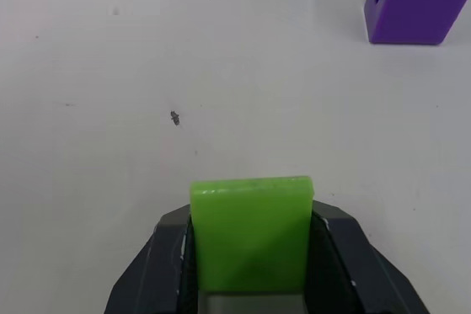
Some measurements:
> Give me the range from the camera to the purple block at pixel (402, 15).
0.133 m
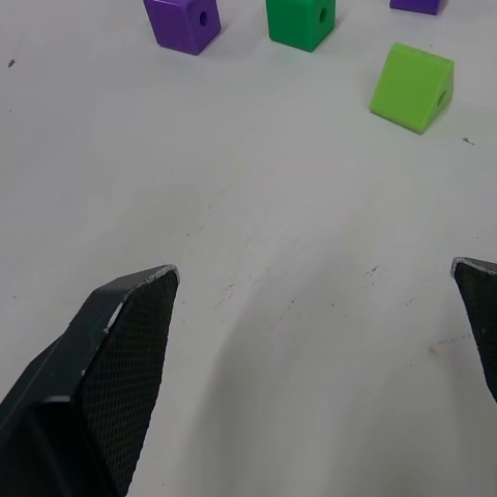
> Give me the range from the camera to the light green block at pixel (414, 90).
0.180 m
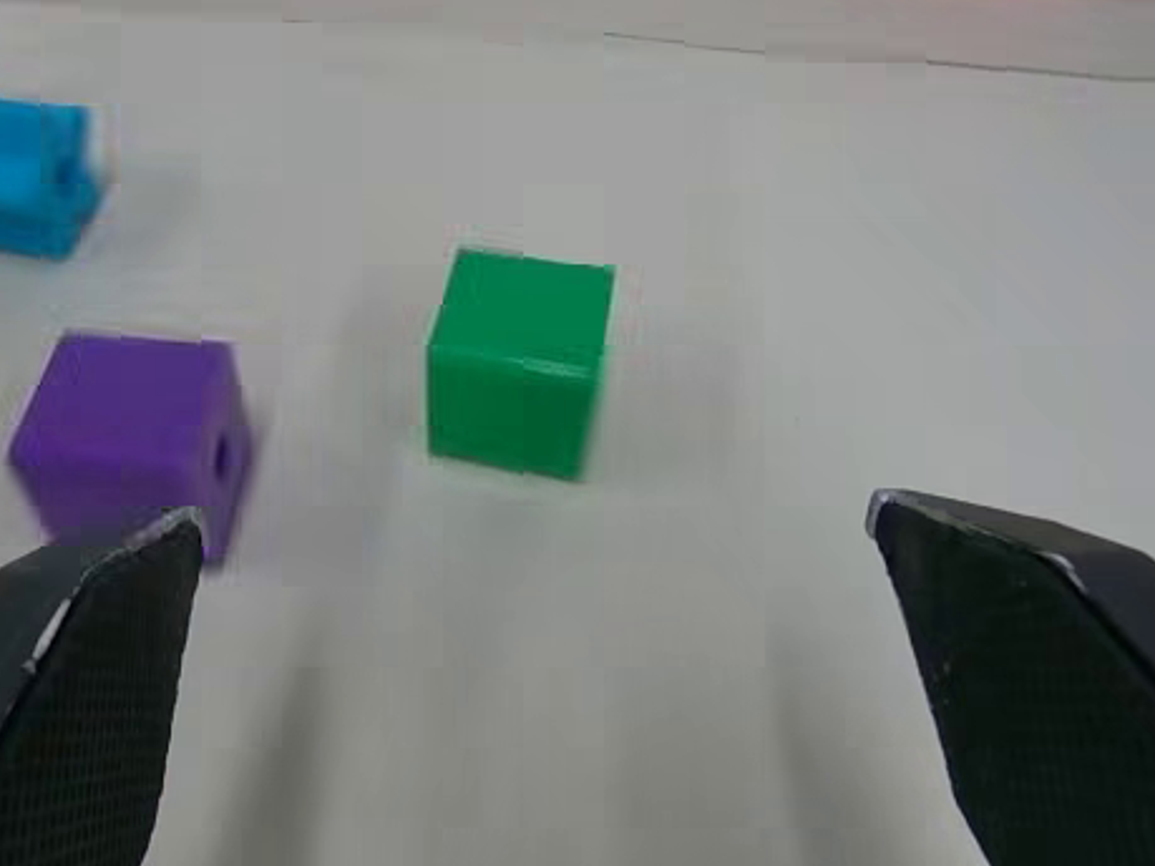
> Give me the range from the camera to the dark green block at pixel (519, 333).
0.170 m
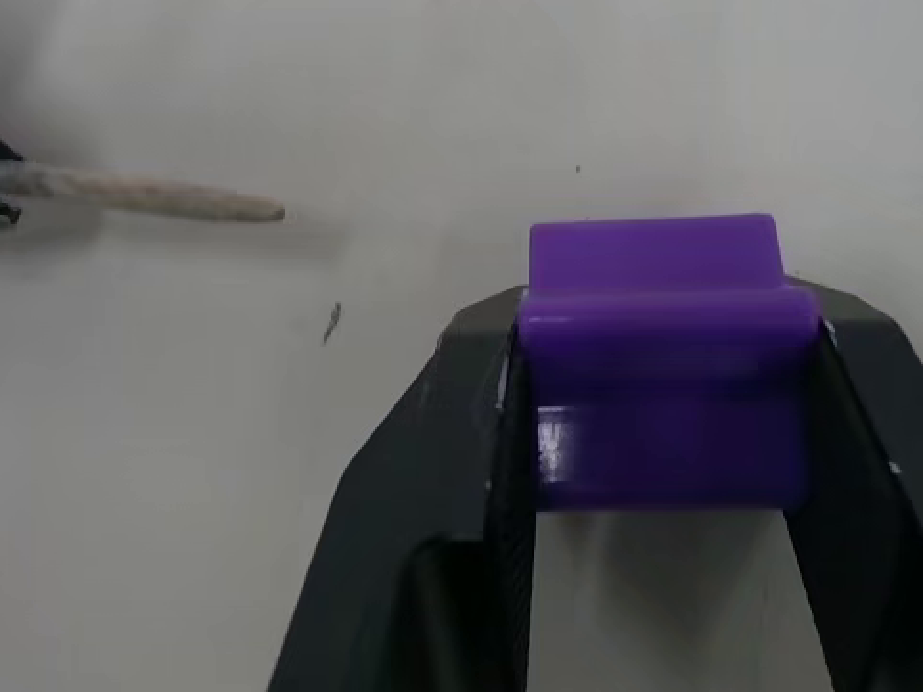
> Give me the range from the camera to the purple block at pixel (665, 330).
0.076 m
